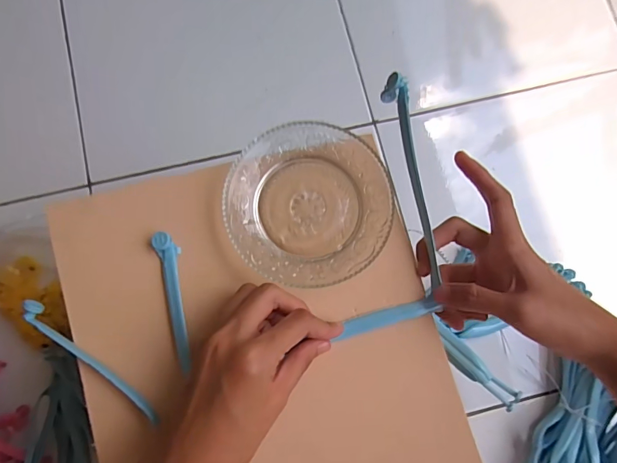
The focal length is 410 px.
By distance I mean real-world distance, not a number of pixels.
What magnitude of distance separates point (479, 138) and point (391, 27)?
206 millimetres

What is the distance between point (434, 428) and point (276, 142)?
22.4 cm

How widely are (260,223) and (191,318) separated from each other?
80 millimetres

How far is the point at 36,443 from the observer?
470mm

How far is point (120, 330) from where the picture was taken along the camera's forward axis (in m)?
0.283

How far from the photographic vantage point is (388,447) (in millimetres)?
276

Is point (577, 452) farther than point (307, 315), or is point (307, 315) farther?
point (577, 452)

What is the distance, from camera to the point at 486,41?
0.605 m

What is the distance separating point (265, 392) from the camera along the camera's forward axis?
0.226 metres

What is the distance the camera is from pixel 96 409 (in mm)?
270

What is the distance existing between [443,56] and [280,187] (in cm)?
43.8

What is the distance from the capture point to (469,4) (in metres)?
0.602

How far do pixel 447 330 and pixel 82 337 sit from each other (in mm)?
377

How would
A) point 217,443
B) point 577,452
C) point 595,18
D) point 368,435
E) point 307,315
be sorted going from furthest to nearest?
point 595,18
point 577,452
point 368,435
point 307,315
point 217,443

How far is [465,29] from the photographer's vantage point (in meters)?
0.602

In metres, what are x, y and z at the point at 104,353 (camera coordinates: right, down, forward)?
(-0.138, 0.083, 0.279)

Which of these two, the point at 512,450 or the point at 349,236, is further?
the point at 512,450

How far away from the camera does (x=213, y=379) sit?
22.4 cm

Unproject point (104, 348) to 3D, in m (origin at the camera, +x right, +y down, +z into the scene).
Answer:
(-0.138, 0.079, 0.280)

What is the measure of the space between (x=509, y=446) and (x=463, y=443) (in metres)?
0.295

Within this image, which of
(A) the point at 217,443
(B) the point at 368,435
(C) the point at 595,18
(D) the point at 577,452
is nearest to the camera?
(A) the point at 217,443

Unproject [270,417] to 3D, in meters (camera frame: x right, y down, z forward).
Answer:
(-0.022, 0.106, 0.237)

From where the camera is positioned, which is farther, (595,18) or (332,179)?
(595,18)
